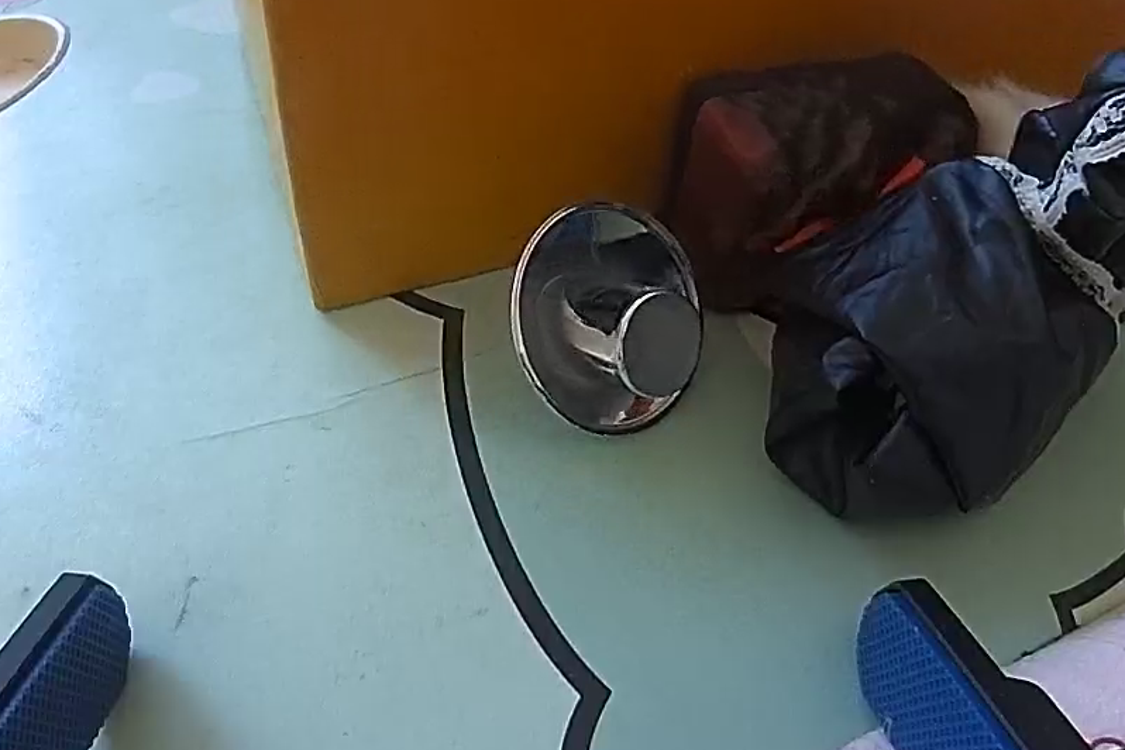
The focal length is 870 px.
How much distance separates the camera from the shiny metal funnel at pixel <609, 324>? Around 0.14 m.
How much distance separates the camera from the dark red pouch at pixel <819, 157>? Around 0.13 m.
How much distance separates the camera from the orange box at pixel <636, 72>? Around 0.14 m.
How much distance separates the camera from the pale green lap table at pixel <2, 382>? Around 0.14 m.
How much distance separates the camera from the crumpled black cloth at pixel <945, 355>? Around 0.10 m.
What would you say the width of the shiny metal funnel at pixel <609, 324> is? Around 0.03 m.
